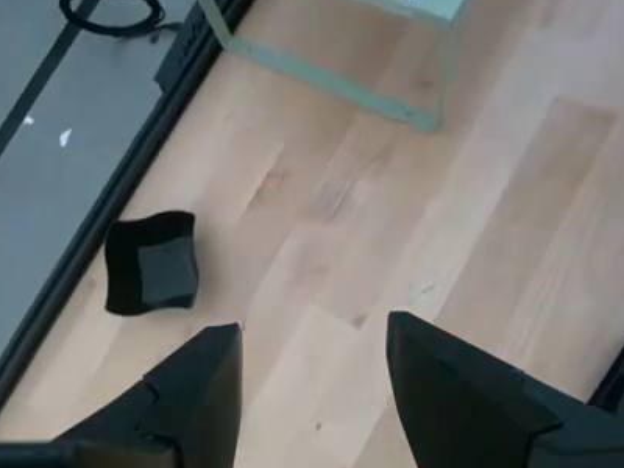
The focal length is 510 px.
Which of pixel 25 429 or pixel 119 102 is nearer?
pixel 25 429

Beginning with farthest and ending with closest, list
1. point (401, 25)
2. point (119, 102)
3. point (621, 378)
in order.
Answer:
point (119, 102), point (401, 25), point (621, 378)

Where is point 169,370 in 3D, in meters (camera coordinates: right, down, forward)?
(-0.022, 0.021, 0.076)

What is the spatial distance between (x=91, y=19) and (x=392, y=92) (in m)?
1.517

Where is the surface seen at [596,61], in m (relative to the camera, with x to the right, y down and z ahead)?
(0.231, -0.141, 0.437)

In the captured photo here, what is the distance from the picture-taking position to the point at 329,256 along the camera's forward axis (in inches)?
17.12

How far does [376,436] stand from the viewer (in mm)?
392

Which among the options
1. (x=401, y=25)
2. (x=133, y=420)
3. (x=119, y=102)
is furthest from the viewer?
(x=119, y=102)

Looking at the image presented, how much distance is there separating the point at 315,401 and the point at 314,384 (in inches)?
0.53

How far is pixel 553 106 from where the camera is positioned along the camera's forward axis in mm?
434

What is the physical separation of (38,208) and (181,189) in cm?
126.9

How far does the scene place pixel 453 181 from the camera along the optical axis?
17.02 inches

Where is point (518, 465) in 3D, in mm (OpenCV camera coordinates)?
(25, 28, 62)

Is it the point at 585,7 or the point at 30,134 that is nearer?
the point at 585,7

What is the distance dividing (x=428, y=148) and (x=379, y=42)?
115mm

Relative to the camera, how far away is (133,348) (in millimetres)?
444

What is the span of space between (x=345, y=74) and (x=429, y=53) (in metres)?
0.076

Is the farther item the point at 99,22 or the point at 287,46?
the point at 99,22

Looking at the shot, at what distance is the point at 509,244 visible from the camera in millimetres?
412

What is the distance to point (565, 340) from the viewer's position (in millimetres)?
387

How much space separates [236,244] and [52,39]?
1.624 metres

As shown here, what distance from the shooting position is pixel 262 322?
16.95 inches

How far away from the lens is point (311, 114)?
0.471 metres
